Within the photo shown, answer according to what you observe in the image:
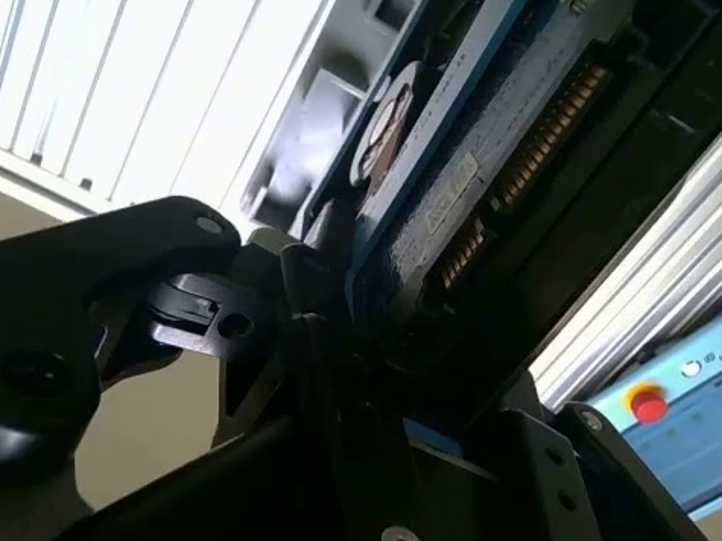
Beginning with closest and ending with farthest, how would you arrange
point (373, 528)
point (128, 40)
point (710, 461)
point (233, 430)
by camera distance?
1. point (373, 528)
2. point (233, 430)
3. point (128, 40)
4. point (710, 461)

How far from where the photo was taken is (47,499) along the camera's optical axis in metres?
0.061

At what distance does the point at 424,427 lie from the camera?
0.344 feet

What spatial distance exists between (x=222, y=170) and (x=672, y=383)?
17.03 inches

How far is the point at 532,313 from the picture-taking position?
0.097 metres

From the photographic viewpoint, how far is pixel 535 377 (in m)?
0.578

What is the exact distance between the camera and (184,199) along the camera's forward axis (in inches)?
4.22

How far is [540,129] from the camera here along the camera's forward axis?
9.2 centimetres

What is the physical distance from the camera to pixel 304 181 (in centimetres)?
47.4

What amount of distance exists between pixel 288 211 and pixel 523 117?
15.71 inches

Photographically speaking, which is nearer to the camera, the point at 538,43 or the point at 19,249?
the point at 19,249

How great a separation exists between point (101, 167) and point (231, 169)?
0.338 feet

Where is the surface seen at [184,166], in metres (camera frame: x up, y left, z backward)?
(0.082, 0.139, -0.476)

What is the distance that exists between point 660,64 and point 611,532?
76 mm

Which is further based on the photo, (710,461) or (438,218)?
(710,461)

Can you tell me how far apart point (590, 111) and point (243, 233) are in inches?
17.16

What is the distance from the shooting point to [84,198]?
1.603ft

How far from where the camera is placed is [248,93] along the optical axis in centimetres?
44.9

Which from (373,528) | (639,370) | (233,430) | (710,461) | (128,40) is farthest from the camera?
(710,461)

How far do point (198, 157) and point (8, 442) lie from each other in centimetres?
43.8

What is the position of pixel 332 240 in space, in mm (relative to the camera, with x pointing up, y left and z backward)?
(7, 6, -134)

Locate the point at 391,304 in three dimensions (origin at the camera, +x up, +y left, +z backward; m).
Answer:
(-0.006, -0.006, -0.109)

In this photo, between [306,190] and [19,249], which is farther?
[306,190]
